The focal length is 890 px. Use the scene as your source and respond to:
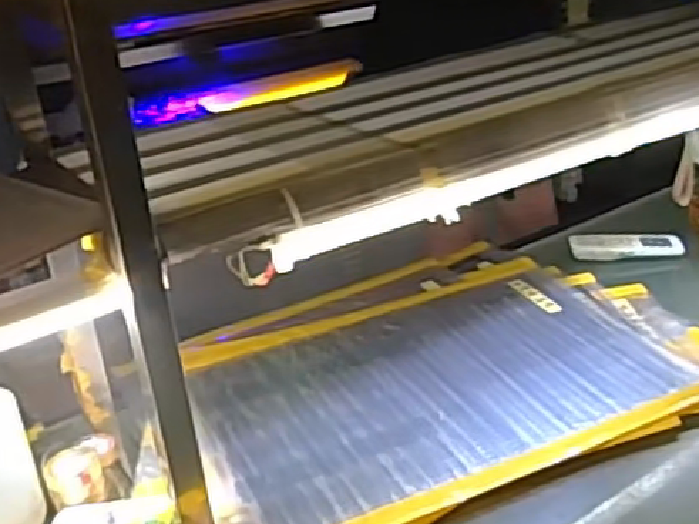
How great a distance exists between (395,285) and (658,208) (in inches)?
17.51

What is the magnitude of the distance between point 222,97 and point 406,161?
1.78m

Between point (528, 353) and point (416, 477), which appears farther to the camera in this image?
point (528, 353)

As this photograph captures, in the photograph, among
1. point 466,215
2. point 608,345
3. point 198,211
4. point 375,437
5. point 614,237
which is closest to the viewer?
point 198,211

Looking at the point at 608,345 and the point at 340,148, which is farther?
the point at 608,345

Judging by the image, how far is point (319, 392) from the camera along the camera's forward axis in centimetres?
102.0

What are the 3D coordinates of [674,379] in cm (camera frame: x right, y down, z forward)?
(36.1, 13.0, 96.7)

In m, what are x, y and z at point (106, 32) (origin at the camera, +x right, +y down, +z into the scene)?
(-0.170, -0.163, 0.632)

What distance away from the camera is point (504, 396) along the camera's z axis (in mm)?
979

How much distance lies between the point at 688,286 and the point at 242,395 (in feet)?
2.44

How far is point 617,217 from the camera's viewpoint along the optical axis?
136.0cm

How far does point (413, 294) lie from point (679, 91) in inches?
17.11

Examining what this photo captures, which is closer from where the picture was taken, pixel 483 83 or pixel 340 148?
pixel 340 148

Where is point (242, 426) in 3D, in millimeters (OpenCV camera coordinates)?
(-113, 177, 975)

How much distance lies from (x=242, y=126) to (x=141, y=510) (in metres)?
0.40

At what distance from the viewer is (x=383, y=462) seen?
0.90m

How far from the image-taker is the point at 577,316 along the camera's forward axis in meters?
1.12

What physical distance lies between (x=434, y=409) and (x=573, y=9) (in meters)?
1.69

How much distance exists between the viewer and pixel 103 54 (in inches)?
25.10

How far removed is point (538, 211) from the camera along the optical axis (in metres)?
1.82

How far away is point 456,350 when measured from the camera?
1076 mm

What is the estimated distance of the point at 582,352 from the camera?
1039mm

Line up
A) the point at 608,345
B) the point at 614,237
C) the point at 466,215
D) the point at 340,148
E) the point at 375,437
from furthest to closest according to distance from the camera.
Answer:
the point at 466,215, the point at 614,237, the point at 608,345, the point at 375,437, the point at 340,148
